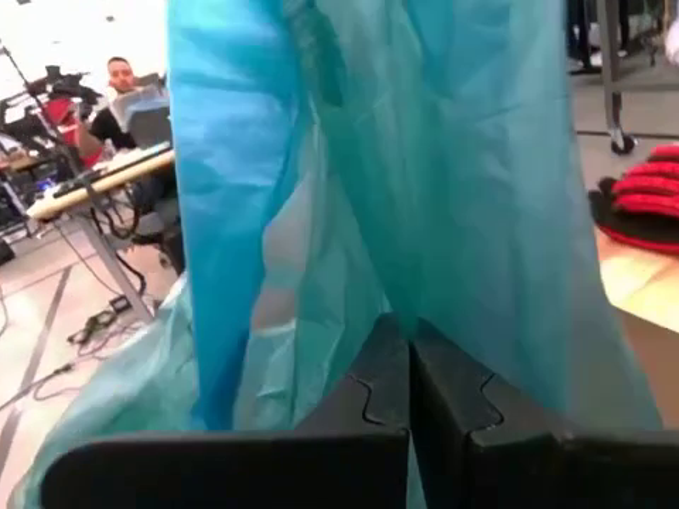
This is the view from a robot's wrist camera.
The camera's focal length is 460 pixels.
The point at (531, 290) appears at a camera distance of 4.3in.
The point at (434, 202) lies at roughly 4.4in from the camera.
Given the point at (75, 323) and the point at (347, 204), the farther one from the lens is the point at (75, 323).
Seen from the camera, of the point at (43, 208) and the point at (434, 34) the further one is the point at (43, 208).
